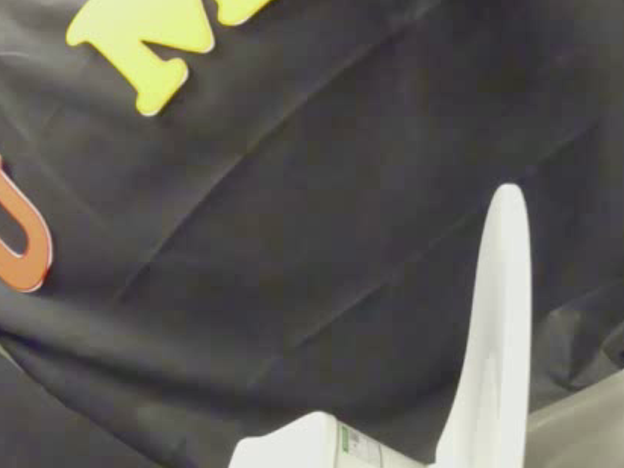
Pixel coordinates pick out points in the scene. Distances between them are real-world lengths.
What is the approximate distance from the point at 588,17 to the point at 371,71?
391mm

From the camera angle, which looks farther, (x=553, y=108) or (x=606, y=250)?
(x=606, y=250)

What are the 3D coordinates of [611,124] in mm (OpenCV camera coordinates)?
(533, -259, 774)

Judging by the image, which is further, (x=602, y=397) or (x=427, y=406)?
(x=427, y=406)

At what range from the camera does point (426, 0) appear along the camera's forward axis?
28.53 inches

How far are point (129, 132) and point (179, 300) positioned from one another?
43.6 cm

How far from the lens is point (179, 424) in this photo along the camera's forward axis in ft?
4.134

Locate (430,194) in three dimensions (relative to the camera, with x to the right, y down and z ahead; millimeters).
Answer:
(221, -86, 906)

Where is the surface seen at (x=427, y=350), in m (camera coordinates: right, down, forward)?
(0.268, 0.315, 1.098)

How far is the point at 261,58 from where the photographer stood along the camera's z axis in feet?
2.651

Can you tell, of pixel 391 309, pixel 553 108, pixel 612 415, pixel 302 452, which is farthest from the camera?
pixel 391 309

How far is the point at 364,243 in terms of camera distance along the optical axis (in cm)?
97.4

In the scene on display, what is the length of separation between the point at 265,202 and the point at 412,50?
412 mm

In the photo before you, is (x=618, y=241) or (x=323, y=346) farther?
(x=323, y=346)

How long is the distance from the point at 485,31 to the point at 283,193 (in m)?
0.489

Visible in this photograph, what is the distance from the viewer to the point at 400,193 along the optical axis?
911mm

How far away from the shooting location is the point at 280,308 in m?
1.075

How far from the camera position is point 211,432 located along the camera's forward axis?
1273mm

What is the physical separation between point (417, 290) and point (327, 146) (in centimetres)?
40.2

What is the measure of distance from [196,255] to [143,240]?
0.430 feet

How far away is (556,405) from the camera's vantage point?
48.7 cm

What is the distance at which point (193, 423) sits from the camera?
126.6 cm

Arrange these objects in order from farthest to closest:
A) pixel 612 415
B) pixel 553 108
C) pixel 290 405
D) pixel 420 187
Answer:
pixel 290 405, pixel 420 187, pixel 553 108, pixel 612 415
